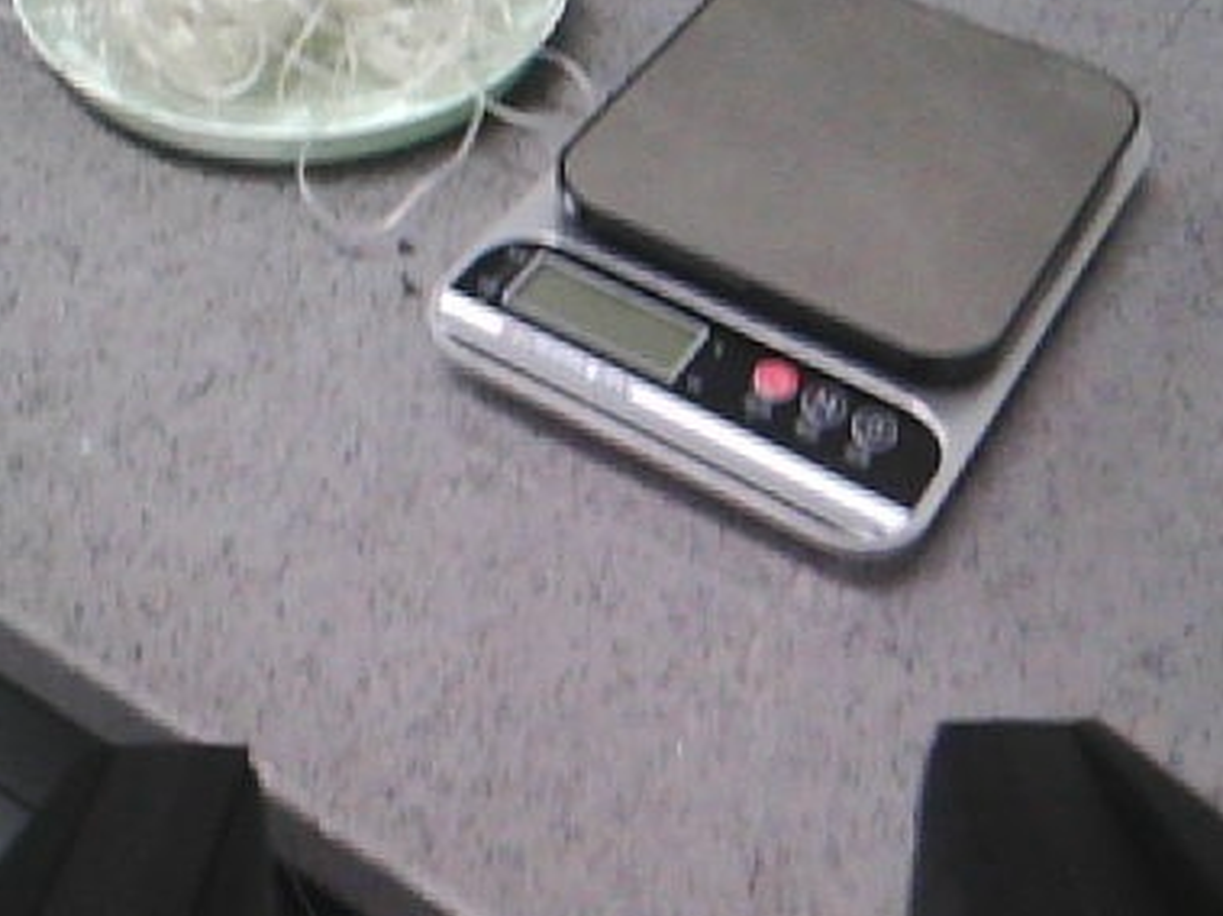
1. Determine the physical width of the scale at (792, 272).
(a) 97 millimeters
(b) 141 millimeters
(b)
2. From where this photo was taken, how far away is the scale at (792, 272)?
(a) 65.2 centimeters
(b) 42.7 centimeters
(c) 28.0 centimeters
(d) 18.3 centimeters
(b)
